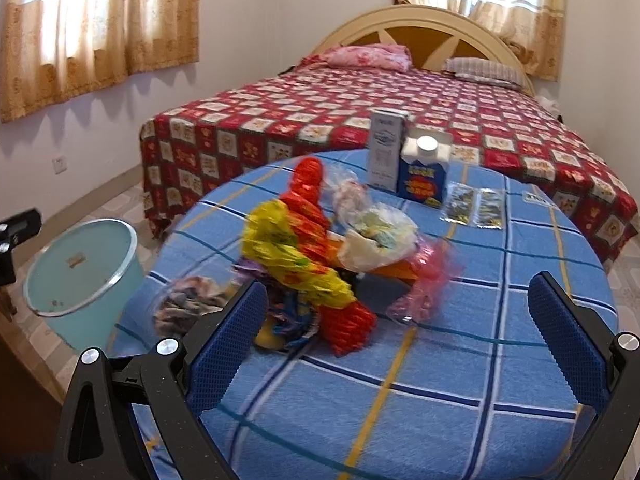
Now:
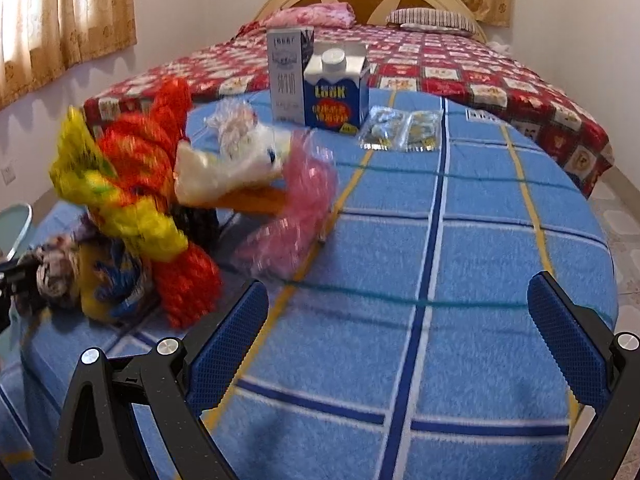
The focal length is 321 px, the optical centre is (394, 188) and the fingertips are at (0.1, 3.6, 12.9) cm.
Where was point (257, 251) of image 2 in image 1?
[405, 308]
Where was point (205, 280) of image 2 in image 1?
[366, 322]
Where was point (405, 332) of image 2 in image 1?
[487, 357]
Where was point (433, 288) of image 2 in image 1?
[502, 332]
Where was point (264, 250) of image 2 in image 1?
[409, 307]
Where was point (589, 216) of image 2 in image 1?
[607, 289]
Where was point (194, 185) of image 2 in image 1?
[364, 262]
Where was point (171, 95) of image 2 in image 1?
[312, 174]
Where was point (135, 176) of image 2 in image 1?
[304, 244]
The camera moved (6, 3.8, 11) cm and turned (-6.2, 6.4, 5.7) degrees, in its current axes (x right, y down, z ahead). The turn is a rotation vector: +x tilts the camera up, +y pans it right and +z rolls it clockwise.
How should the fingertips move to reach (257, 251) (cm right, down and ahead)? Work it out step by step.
Match in image 1: (405, 308)
Lens distortion: too large to triangulate
Depth ~ 15.7 cm
Right of the camera ~ -7.3 cm
Down from the camera ~ 3.4 cm
From the fingertips = (right, down, depth) - fingertips = (-7.3, 3.4, 15.7) - (0.1, 3.6, 12.9) = (-7.4, -0.2, 2.8) cm
Between the fingers? no
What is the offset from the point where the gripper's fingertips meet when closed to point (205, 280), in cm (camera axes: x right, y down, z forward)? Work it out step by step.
Match in image 1: (366, 322)
Lens distortion: too large to triangulate
Depth ~ 14.6 cm
Right of the camera ~ -10.2 cm
Down from the camera ~ 5.0 cm
From the fingertips = (right, down, depth) - fingertips = (-10.2, 5.0, 14.6) - (0.1, 3.6, 12.9) = (-10.3, 1.4, 1.7) cm
Between the fingers? no
